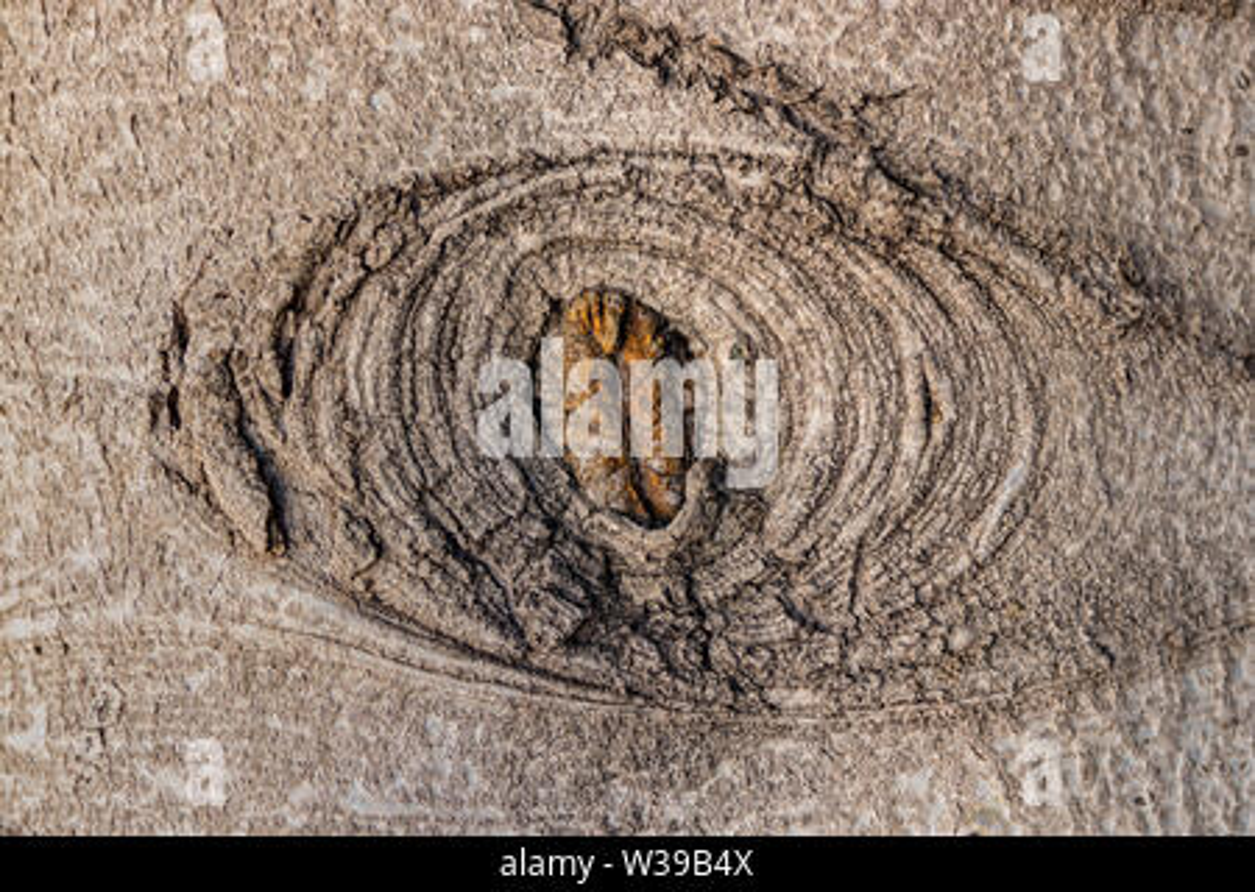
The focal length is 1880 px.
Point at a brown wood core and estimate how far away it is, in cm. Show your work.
Position in the image: (626, 347)
Opposite edges: (606, 294), (645, 525)
Apparent size = sqrt((645 - 606)**2 + (525 - 294)**2) = 234 px
Actual size ~ 3.1 cm
Distance = focal length * actual size / apparent size = 1880 * 3.1 / 234 = 24.9 cm
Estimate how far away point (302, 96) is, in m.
0.244
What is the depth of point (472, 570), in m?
0.245
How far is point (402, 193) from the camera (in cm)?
24.4
